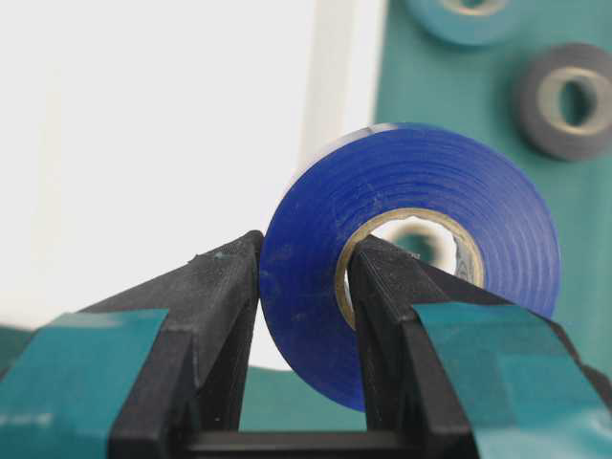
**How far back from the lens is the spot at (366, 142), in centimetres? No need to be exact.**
14 cm.

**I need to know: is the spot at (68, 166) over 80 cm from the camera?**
No.

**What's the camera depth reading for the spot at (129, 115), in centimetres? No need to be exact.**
37 cm.

